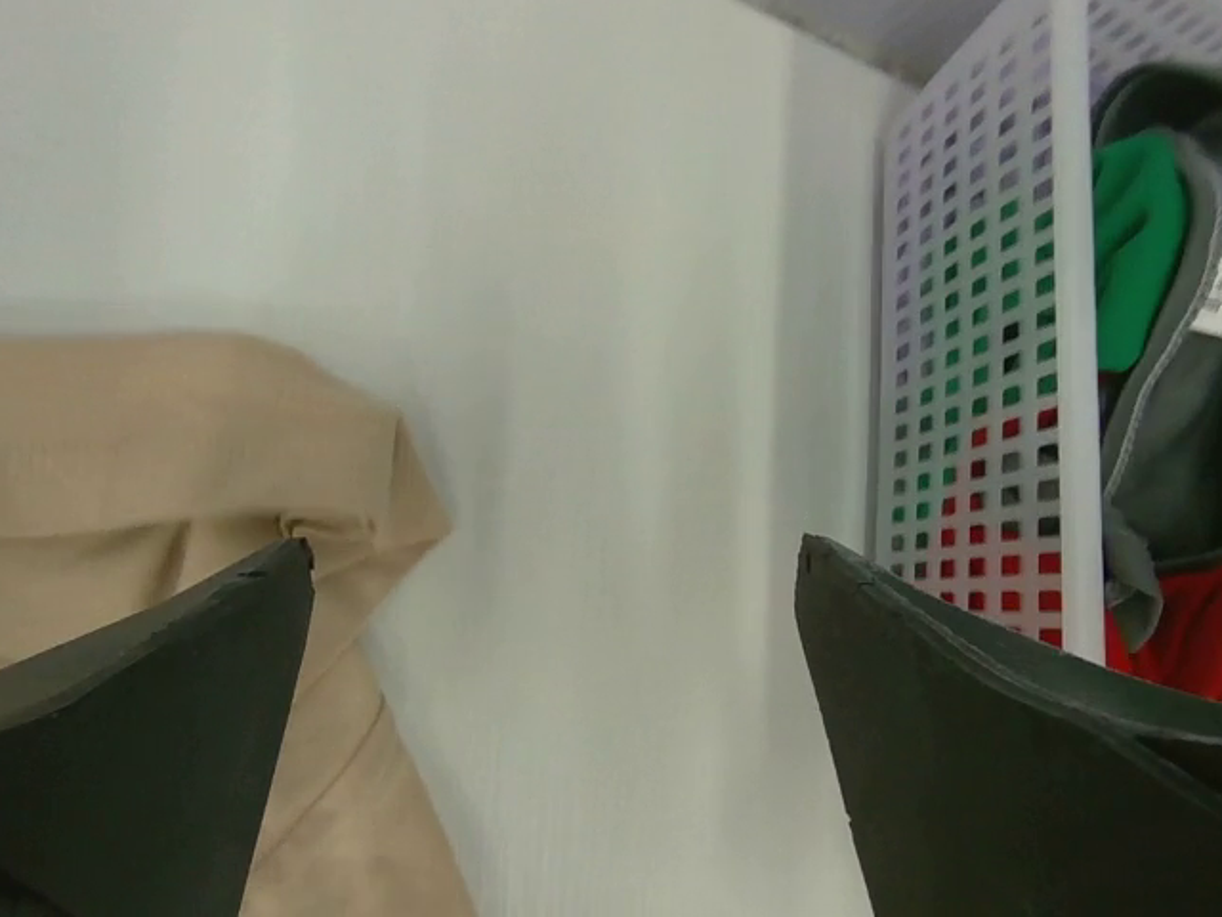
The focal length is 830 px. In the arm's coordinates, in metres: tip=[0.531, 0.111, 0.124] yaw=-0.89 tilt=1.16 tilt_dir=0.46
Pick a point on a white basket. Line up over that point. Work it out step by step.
White basket: pixel (988, 530)
Spot straight below the gripper: (393, 590)
Error right in the picture ≈ 0.169 m
Error up in the picture ≈ 0.020 m
Picture right, in the arm's axes = (cos(yaw), sin(yaw)) = (cos(-0.89), sin(-0.89)) = (0.629, -0.777)
Picture up, in the arm's axes = (-sin(yaw), cos(yaw)) = (0.777, 0.629)
Move = error right * picture right + error up * picture up = 0.169 * (0.629, -0.777) + 0.020 * (0.777, 0.629) = (0.122, -0.119) m
Target = tip + move = (0.531, 0.111) + (0.122, -0.119) = (0.653, -0.008) m
Distance to move = sqrt(0.122^2 + (-0.119)^2) = 0.170 m
Lined up already (within 0.02 m)? 0.170 >= 0.02, so no
